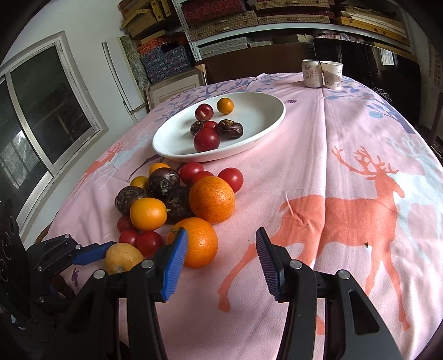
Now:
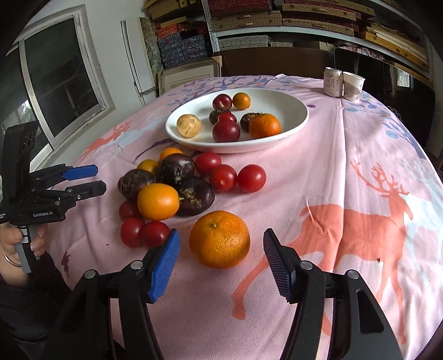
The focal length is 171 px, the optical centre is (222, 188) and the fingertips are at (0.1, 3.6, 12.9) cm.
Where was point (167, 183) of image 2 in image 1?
[155, 196]
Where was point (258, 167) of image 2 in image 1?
[234, 169]
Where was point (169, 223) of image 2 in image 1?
[160, 232]
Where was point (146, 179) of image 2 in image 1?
[136, 195]
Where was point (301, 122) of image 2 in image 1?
[277, 119]
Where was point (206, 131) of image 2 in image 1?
[189, 142]
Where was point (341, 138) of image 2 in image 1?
[321, 127]
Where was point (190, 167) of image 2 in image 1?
[174, 179]
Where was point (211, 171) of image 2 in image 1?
[194, 180]
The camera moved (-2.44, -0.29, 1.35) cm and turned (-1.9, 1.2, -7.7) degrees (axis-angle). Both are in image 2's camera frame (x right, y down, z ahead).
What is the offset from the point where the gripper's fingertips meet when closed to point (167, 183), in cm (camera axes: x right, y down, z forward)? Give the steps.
Same point in image 1: (155, 196)
Lens distortion: too large to triangulate
Estimated depth ≈ 18.3 cm
Right of the camera ≈ -6.1 cm
Down from the camera ≈ -0.6 cm
Offset = (right, down, depth) − fingertips = (-6.1, -0.6, 18.3) − (0.1, 3.6, 12.9) = (-6.2, -4.2, 5.4) cm
Between the fingers? no
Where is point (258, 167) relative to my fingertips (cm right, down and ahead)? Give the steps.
Same point in image 1: (234, 169)
Lens distortion: small
With the camera's turn undone = (234, 169) rotated by (1.9, -1.2, 7.7) degrees = (233, 165)
Disparity in x = 233 − 258 = -25 px
Pixels from centre = 233 − 222 = 11 px
Depth = (focal length × move right − pixels from centre × move ahead) ÷ disparity = (171 × (-2.44) − 11 × 1.35) ÷ (-25) = (-417.24 − 14.85) ÷ (-25) = -432.09 ÷ (-25) = 17.3 cm
Right of the camera = (x − centre x) × depth ÷ focal length = (258 − 222) × 17.3 ÷ 171 = 3.6 cm
Down from the camera = (y − centre y) × depth ÷ focal length = (167 − 188) × 17.3 ÷ 171 = -2.1 cm
Offset = (right, down, depth) − fingertips = (3.6, -2.1, 17.3) − (0.1, 3.6, 12.9) = (3.5, -5.7, 4.4) cm
Between the fingers? no
